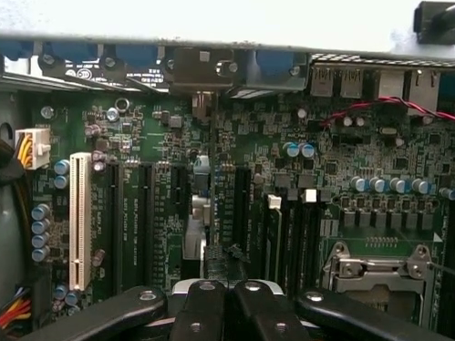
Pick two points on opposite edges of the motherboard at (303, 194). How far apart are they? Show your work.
Physical size ≈ 27.3 cm
Edges: (33, 187), (454, 199)
Size in the image = √((454 − 33)² + (199 − 187)²) = 421 px
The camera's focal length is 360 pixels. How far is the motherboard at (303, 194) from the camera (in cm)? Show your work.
Depth = focal length × physical size ÷ size in the image = 360 × 27.3 ÷ 421 = 23.3 cm
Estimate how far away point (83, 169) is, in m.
0.219
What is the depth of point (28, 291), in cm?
21.5
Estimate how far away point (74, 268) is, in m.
0.224
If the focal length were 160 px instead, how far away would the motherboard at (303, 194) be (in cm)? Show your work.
Depth = focal length × physical size ÷ size in the image = 160 × 27.3 ÷ 421 = 10.4 cm
